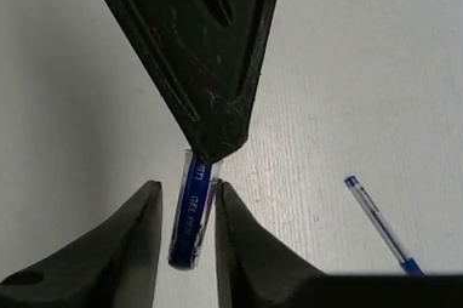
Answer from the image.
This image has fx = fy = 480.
finger-to-blue pen located at <407, 263> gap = 32 centimetres
